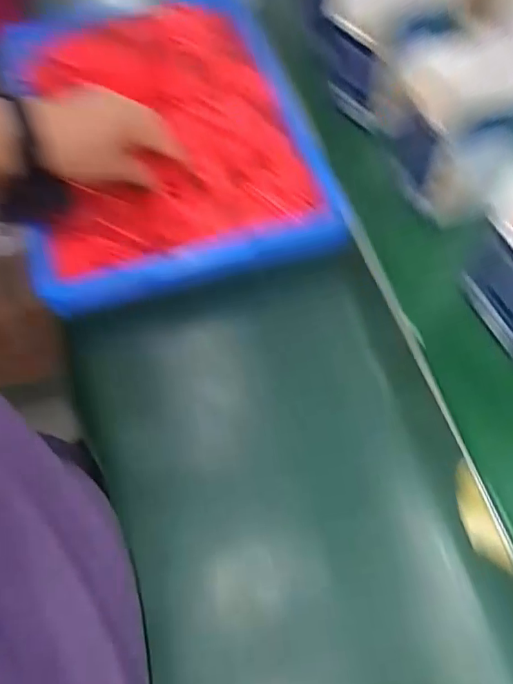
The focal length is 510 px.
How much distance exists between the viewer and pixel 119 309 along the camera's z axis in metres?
0.48

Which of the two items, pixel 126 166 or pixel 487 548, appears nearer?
pixel 487 548

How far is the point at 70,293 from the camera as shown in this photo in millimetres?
464

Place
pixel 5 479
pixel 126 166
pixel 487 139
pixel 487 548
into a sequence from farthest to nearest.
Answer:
1. pixel 126 166
2. pixel 487 139
3. pixel 487 548
4. pixel 5 479

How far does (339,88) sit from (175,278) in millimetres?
307

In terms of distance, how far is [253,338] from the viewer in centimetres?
49.5

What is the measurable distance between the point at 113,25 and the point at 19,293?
43.3 centimetres

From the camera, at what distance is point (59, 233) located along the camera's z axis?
0.52 meters

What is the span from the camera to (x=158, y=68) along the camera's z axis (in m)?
0.66

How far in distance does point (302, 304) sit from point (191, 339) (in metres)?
0.11

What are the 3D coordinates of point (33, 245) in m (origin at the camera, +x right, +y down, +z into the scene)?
(-0.192, -0.082, 0.450)

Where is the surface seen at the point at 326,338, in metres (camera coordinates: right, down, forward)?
(0.069, -0.003, 0.497)

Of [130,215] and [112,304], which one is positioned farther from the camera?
[130,215]

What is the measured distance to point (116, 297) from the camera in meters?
0.47

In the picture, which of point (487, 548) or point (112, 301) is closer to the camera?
point (487, 548)

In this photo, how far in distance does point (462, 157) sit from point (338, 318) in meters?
0.18

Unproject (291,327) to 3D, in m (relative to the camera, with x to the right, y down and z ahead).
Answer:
(0.034, -0.014, 0.495)

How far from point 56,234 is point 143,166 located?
10.9 centimetres

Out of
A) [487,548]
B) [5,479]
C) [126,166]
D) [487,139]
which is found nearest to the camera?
[5,479]

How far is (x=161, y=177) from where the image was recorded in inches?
20.43

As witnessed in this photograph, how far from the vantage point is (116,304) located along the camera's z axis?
479mm

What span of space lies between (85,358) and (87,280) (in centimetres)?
7.4

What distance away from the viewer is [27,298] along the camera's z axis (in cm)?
46.0
